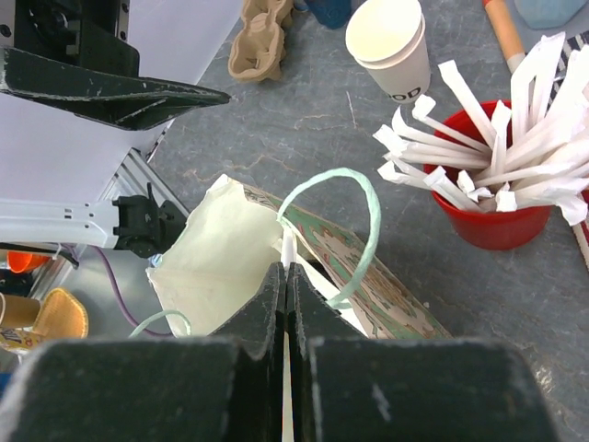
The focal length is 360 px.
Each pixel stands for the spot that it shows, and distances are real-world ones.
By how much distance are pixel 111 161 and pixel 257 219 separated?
2.119 feet

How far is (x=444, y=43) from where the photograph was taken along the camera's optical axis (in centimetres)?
50.4

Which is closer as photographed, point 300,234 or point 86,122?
point 300,234

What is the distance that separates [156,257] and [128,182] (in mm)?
222

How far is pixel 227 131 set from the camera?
2.260 ft

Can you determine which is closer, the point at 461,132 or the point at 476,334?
the point at 461,132

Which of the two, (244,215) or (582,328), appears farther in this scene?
(582,328)

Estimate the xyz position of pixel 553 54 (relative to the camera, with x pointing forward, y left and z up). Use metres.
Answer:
(0.246, -0.180, 0.115)

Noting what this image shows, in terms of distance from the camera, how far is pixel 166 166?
0.763 m

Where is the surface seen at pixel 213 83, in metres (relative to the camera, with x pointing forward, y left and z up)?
(0.747, 0.164, 0.288)

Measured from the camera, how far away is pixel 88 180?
82.6cm

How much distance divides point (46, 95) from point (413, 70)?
39.3cm

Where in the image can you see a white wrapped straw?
[289, 247]

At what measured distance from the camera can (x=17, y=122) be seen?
2.198 feet

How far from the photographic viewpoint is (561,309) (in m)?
0.370

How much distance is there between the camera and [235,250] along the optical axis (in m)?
0.360

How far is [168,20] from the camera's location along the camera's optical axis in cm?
74.1

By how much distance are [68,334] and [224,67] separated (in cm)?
65.3
